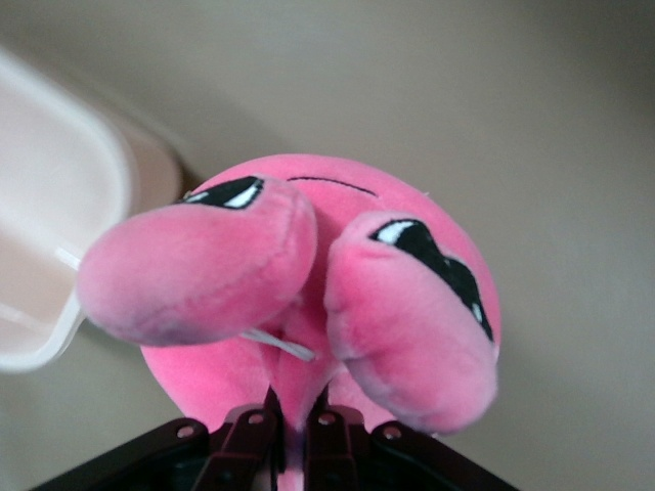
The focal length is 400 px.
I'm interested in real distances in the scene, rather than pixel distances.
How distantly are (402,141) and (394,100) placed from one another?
4.0 centimetres

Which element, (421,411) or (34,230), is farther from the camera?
(34,230)

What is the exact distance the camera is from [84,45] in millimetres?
403

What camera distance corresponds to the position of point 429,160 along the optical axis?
1.296 ft

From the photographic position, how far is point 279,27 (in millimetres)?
382

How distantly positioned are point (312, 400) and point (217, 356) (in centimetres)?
3.5

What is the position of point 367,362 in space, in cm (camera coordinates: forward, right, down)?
(10.5, 1.0, 3.1)

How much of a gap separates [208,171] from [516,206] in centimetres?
32.0

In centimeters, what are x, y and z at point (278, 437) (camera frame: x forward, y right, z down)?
(12.2, -1.6, 5.9)

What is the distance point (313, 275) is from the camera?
11.7 centimetres

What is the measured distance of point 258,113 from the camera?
1.317 feet

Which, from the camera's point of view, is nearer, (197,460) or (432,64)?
(197,460)

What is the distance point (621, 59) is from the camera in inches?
14.13

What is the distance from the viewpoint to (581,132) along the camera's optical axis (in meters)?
0.375

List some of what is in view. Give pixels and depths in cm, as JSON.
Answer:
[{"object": "tub", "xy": [50, 255], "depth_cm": 43.7}, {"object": "toy", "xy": [317, 296], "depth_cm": 11.7}]

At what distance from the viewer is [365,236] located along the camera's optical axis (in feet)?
0.371

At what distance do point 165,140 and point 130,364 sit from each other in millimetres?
275

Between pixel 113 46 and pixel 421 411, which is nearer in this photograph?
pixel 421 411
